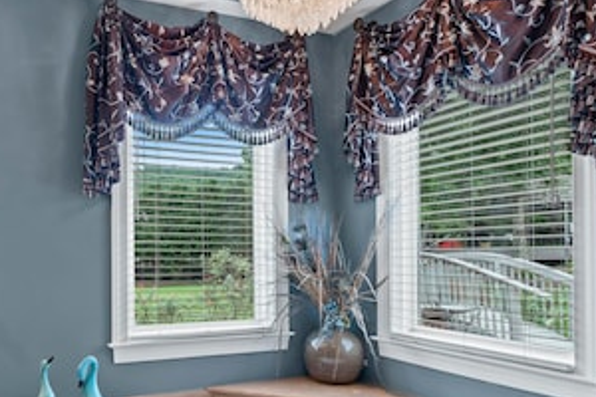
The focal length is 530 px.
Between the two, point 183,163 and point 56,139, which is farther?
point 183,163

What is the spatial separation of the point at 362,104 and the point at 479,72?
24.4 inches

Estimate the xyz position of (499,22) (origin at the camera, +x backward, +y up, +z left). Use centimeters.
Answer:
(-239, 66, -72)

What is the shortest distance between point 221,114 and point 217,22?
47 centimetres

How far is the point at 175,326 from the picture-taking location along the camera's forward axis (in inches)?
108

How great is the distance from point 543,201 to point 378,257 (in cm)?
86

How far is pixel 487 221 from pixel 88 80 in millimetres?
1949

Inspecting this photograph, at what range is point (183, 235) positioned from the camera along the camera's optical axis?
2851 mm

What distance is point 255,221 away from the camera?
3.10 m

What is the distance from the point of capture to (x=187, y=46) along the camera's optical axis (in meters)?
2.75

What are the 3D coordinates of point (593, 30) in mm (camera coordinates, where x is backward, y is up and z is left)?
(-2102, 529, -908)

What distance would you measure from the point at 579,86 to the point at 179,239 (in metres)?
1.80

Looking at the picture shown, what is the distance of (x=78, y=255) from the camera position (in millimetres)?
2448

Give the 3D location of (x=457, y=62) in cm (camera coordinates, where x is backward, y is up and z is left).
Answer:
(-254, 55, -62)

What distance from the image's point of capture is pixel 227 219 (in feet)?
9.90

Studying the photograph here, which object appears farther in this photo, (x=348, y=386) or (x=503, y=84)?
(x=348, y=386)

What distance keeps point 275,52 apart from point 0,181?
1.64 metres

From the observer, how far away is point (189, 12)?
9.56 ft

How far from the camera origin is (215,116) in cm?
289

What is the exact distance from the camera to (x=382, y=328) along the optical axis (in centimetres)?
299

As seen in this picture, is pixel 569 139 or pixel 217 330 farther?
pixel 217 330
